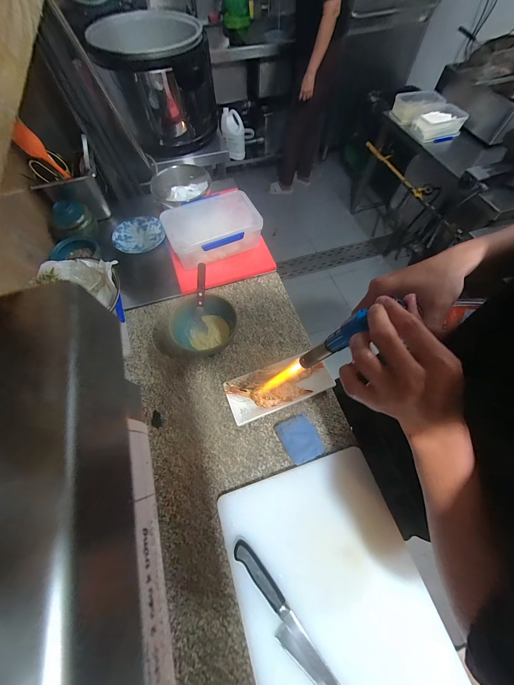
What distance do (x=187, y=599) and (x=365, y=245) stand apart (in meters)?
2.329

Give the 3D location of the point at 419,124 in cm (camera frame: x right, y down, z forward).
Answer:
(101.4, -136.0, 154.8)

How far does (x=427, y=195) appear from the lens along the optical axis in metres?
1.623

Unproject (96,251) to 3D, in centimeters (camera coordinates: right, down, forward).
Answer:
(-47.0, -26.7, 72.5)

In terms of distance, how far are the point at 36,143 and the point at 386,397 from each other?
40.91 inches

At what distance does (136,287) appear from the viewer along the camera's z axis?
2.480 feet

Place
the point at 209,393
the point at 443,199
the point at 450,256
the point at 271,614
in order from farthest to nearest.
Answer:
the point at 443,199, the point at 209,393, the point at 271,614, the point at 450,256

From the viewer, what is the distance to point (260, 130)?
6.891ft

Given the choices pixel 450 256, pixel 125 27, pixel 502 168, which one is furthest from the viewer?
pixel 502 168

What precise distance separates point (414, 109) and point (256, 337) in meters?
2.026

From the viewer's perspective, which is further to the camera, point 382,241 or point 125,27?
point 382,241

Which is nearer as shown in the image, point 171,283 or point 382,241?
point 171,283

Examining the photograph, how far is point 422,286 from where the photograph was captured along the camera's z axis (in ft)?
0.900

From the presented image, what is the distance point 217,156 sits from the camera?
1030 mm

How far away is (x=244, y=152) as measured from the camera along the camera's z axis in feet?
7.219

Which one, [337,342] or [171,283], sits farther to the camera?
[171,283]

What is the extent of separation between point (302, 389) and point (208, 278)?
387mm

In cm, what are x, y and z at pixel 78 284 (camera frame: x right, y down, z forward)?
(-41.3, -13.5, 57.4)

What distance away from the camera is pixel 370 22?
160.6 cm

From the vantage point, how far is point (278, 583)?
1.363 ft

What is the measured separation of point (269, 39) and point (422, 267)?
2.501 meters

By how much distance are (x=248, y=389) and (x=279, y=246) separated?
1.889 m

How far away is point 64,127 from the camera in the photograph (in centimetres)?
69.2
